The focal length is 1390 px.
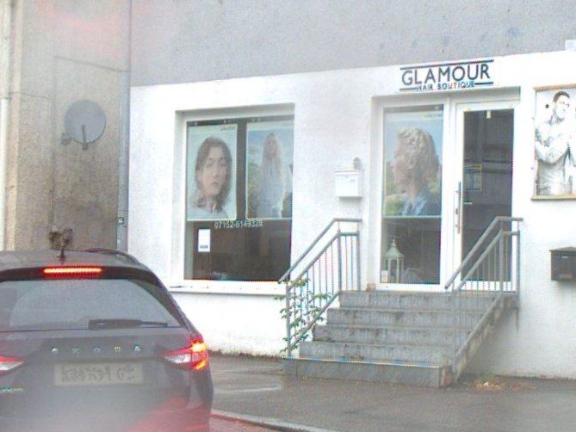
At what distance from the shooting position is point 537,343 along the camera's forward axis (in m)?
16.2

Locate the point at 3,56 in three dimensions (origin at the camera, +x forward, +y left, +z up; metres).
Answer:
(22.36, 4.51, 2.40)

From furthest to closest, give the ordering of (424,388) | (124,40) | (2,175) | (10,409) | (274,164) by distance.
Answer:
(124,40), (2,175), (274,164), (424,388), (10,409)

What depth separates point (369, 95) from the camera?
17.8m

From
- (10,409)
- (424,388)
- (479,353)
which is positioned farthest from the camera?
(479,353)

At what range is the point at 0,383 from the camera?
798 cm

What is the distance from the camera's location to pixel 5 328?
814 cm

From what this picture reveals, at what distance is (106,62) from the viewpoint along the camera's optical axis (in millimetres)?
23734

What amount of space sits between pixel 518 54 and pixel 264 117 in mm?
3968

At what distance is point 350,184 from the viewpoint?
1776cm

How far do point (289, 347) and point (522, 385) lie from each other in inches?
163

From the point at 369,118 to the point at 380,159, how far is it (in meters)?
0.52

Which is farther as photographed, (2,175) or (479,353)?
(2,175)

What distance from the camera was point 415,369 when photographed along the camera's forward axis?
1514 centimetres

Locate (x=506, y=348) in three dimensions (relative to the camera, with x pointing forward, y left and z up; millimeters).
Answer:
(16369, -2599, -1501)

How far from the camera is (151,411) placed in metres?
8.22

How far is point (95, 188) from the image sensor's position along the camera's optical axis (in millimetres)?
23426

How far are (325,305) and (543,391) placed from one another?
3272 millimetres

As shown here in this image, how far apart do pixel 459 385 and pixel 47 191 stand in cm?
957

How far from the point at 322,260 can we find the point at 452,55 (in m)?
3.06

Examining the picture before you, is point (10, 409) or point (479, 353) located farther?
point (479, 353)

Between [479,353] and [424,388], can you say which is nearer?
[424,388]

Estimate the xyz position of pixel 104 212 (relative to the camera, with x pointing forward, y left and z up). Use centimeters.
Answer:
(2352, 308, 5)
